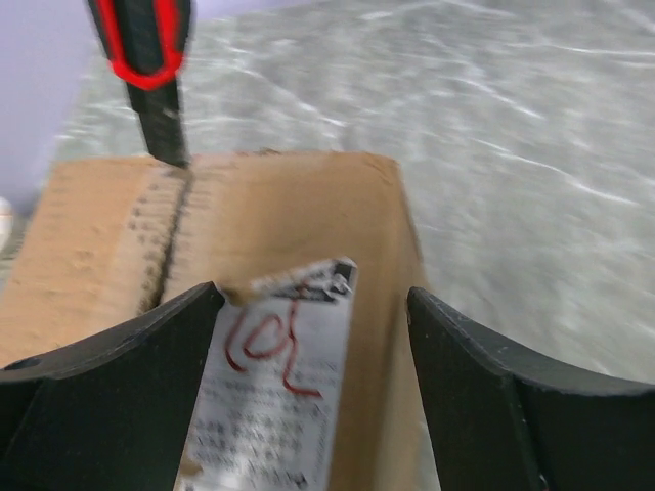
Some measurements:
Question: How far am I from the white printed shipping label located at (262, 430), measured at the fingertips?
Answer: Close to 48 millimetres.

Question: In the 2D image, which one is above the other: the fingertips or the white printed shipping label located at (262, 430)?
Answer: In the 2D image, the fingertips are above the white printed shipping label located at (262, 430).

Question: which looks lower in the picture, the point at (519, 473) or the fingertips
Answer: In the picture, the point at (519, 473) appears lower than the fingertips.

